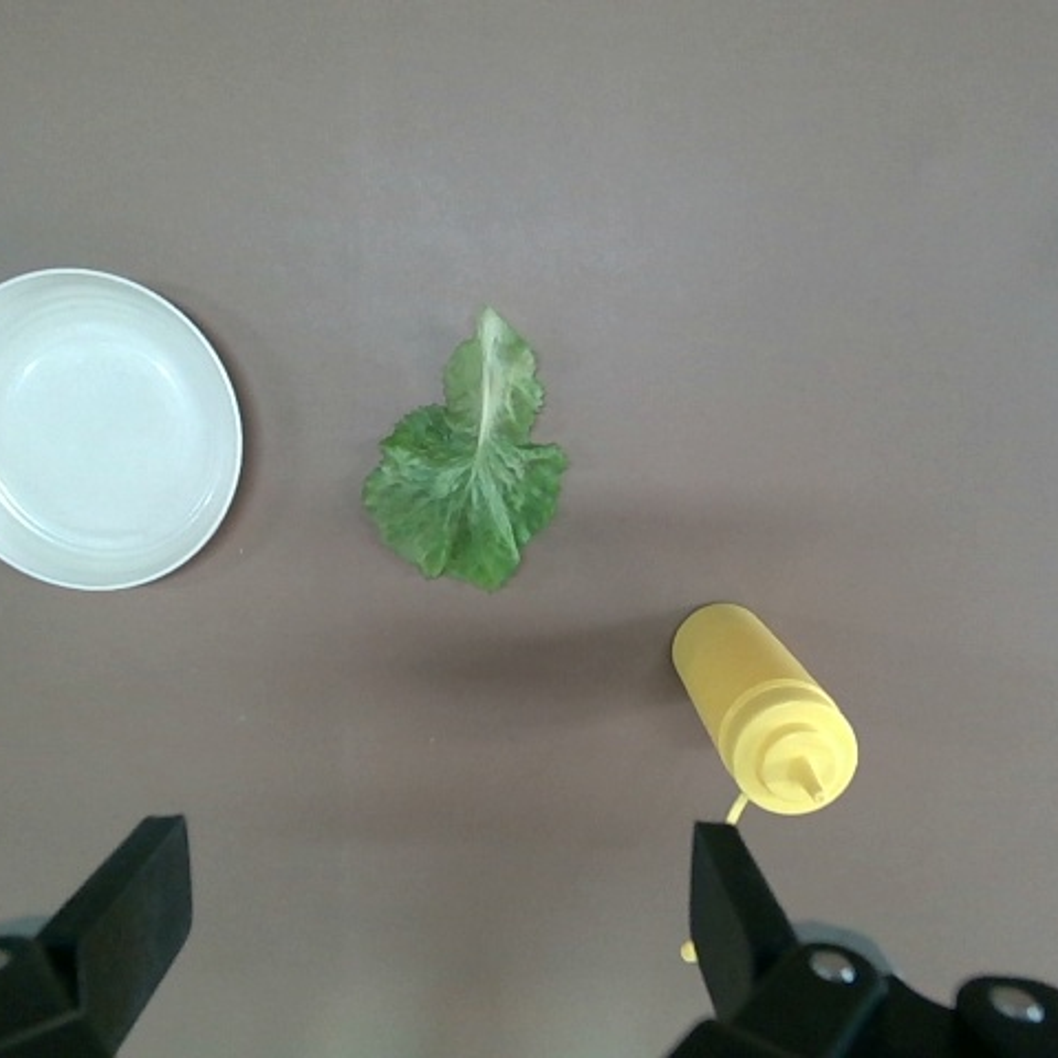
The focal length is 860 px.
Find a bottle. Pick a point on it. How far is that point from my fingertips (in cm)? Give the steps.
Where the fingertips would meet: at (449, 843), depth ≈ 16.4 cm
Bottle: at (787, 743), depth ≈ 40.4 cm
Forward = object depth - fingertip depth = 40.4 - 16.4 = 24.0 cm
Right of the fingertips ≈ 14.5 cm
Down from the fingertips ≈ 4.1 cm
Total distance = sqrt(forward^2 + right^2 + down^2) = sqrt(24.0^2 + 14.5^2 + 4.1^2) = 28.3 cm
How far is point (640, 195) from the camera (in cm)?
51.7
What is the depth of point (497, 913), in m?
0.615
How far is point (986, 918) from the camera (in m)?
0.613
